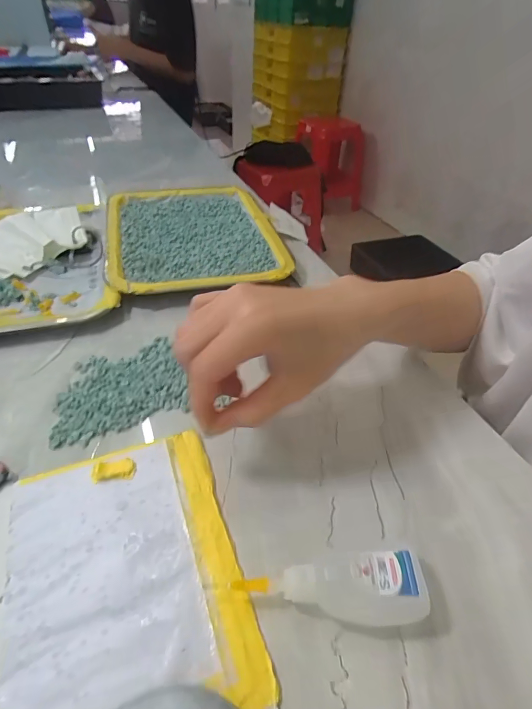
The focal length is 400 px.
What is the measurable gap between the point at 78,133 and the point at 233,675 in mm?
1394

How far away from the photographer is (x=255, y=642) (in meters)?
0.18

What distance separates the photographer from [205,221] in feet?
1.69

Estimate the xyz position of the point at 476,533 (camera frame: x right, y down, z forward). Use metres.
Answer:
(0.119, 0.101, 0.227)

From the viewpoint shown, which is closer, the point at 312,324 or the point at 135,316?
the point at 312,324

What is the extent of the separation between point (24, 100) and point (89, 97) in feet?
0.55

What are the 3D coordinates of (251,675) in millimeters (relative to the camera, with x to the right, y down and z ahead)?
(-6, 139, 175)

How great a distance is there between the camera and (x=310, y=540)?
222mm

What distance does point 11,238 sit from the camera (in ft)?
1.42

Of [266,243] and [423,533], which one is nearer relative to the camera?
[423,533]

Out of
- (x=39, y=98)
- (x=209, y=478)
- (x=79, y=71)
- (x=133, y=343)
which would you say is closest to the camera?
(x=209, y=478)

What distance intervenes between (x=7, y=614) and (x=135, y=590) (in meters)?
0.06

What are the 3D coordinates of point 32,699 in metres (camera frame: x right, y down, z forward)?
(-0.095, 0.140, 0.165)

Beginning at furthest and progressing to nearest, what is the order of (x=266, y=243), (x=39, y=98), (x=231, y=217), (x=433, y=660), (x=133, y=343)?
1. (x=39, y=98)
2. (x=231, y=217)
3. (x=266, y=243)
4. (x=133, y=343)
5. (x=433, y=660)

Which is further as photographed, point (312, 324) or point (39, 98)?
point (39, 98)

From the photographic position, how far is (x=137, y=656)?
177 mm

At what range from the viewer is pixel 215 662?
0.18m

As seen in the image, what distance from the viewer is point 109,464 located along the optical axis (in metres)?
0.24

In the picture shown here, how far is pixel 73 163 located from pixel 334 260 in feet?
4.08

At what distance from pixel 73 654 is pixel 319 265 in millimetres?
392

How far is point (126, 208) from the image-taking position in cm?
51.8

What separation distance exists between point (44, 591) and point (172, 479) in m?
0.08

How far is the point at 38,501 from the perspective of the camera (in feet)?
0.76
